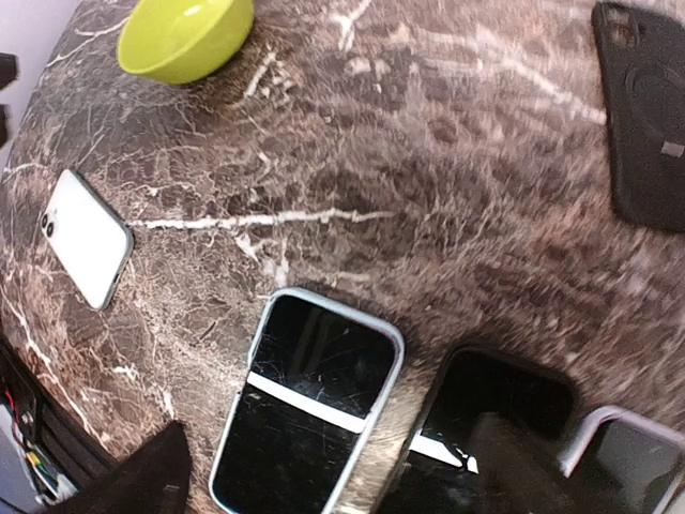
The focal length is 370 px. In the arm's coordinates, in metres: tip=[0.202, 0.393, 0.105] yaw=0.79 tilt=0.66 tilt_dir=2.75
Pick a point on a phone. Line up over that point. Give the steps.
Phone: at (324, 361)
Where the gripper would land: (380, 390)
Offset right in the picture ≈ -0.028 m
Offset up in the picture ≈ 0.013 m
Picture right, in the arm's axes = (cos(yaw), sin(yaw)) = (cos(0.79), sin(0.79)) = (0.704, 0.710)
Picture up, in the arm's axes = (-sin(yaw), cos(yaw)) = (-0.710, 0.704)
Move = offset right × picture right + offset up × picture up = -0.028 × (0.704, 0.710) + 0.013 × (-0.710, 0.704) = (-0.029, -0.011) m
Goal = tip + move = (0.202, 0.393) + (-0.029, -0.011) = (0.173, 0.382) m
Distance to move = √((-0.029)² + (-0.011)²) = 0.031 m
Lined up already (within 0.02 m)? 0.031 ≥ 0.02, so no
